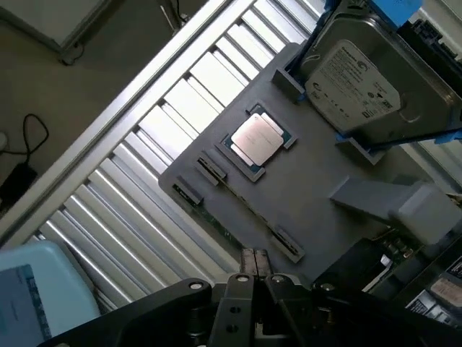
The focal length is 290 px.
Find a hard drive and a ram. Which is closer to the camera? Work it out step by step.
Hard drive: pixel (354, 79), depth ≈ 19.9 cm
Ram: pixel (245, 205), depth ≈ 30.0 cm
Depths: 19.9 < 30.0
Answer: hard drive
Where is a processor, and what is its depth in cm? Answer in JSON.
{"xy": [257, 139], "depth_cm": 28.3}
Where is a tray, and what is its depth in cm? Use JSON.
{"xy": [311, 181], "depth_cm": 29.7}
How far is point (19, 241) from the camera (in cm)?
31.5
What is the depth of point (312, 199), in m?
0.298
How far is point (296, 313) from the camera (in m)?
0.084
